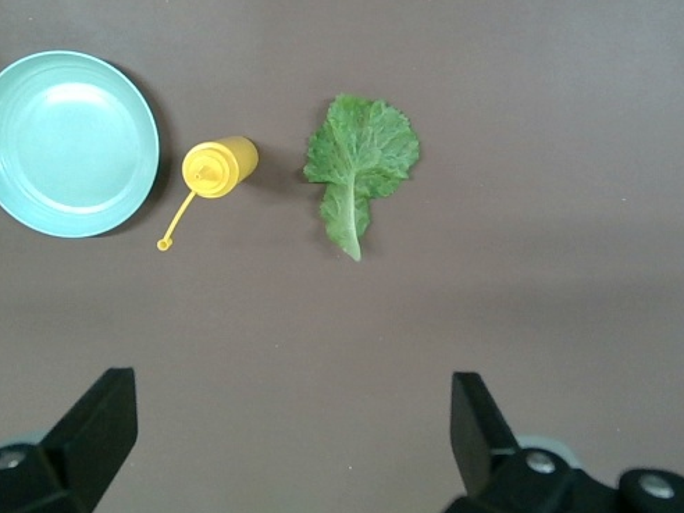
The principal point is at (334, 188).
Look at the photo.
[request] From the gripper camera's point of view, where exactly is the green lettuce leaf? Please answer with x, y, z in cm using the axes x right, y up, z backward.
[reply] (3.1, 3.9, -57.3)
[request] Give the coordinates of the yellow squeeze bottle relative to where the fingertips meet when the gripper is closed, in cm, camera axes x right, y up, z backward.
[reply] (-8.5, 7.9, -27.9)
